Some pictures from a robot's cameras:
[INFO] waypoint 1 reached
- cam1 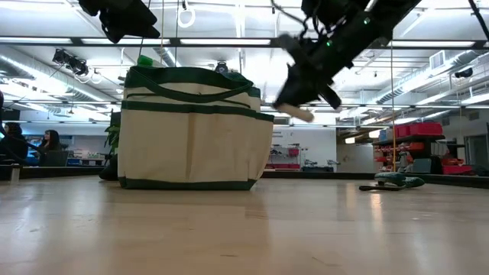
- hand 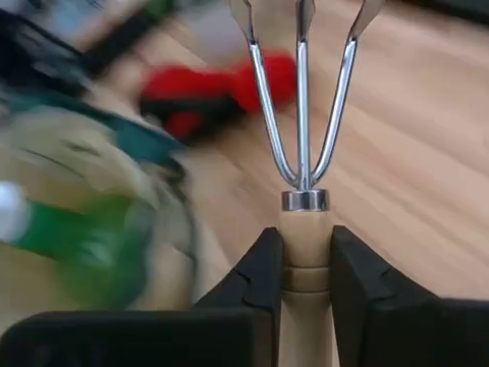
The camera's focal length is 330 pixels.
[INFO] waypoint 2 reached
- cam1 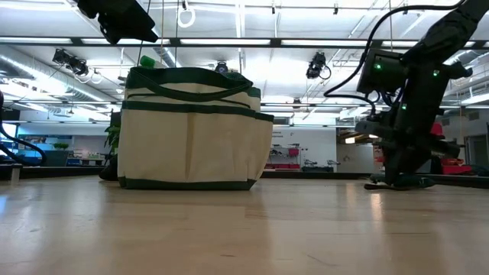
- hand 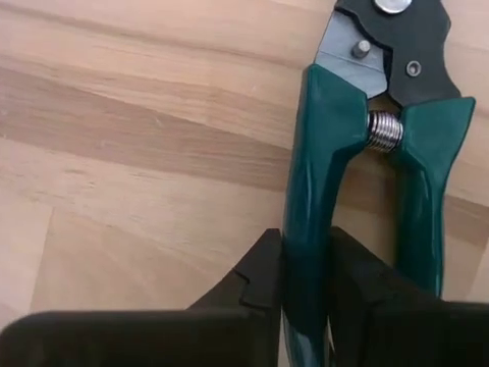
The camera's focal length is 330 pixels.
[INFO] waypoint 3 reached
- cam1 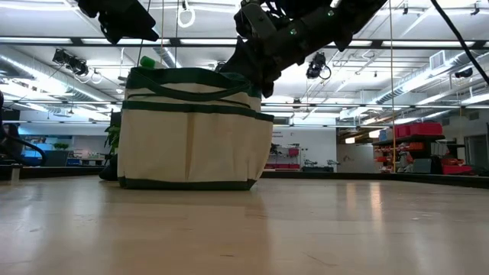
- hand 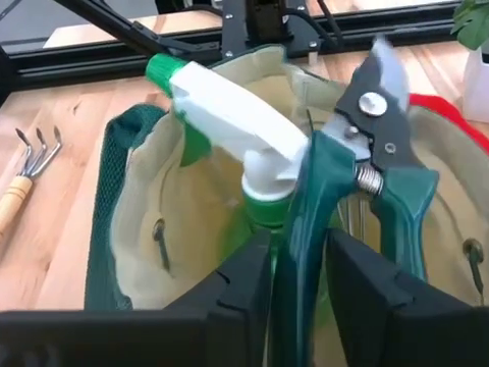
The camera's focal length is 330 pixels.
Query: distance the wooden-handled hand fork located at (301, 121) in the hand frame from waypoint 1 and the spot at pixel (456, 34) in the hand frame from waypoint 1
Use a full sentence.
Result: The distance from the wooden-handled hand fork located at (301, 121) in the hand frame from waypoint 1 to the spot at pixel (456, 34) in the hand frame from waypoint 1 is 0.291 m.
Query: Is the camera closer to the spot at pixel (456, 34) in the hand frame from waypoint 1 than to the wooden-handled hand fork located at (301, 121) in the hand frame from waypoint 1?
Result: no
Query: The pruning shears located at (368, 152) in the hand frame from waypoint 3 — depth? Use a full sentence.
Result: The camera is separated from the pruning shears located at (368, 152) in the hand frame from waypoint 3 by 0.122 m.
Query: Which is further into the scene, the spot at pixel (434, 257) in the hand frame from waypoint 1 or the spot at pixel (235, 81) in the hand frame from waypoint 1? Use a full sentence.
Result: Checking the spot at pixel (434, 257) in the hand frame from waypoint 1 against the spot at pixel (235, 81) in the hand frame from waypoint 1, the farther from the camera turns out to be the spot at pixel (235, 81) in the hand frame from waypoint 1.
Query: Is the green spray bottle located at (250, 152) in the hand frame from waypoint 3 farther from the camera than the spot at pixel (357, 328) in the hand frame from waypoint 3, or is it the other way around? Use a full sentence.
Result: Comparing the green spray bottle located at (250, 152) in the hand frame from waypoint 3 with the spot at pixel (357, 328) in the hand frame from waypoint 3, the object at greater depth is the green spray bottle located at (250, 152) in the hand frame from waypoint 3.
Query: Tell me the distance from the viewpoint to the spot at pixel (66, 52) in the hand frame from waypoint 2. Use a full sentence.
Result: Measured from the camera, the spot at pixel (66, 52) in the hand frame from waypoint 2 is 0.130 m away.
